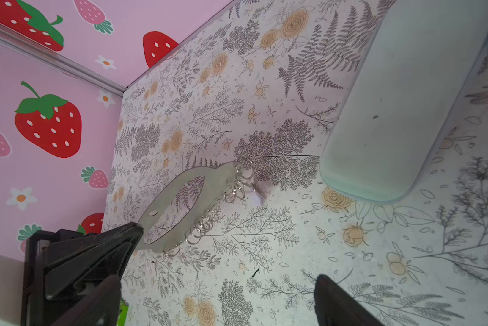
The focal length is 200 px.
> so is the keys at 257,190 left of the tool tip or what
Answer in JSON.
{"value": false}
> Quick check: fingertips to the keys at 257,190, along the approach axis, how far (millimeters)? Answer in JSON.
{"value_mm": 183}
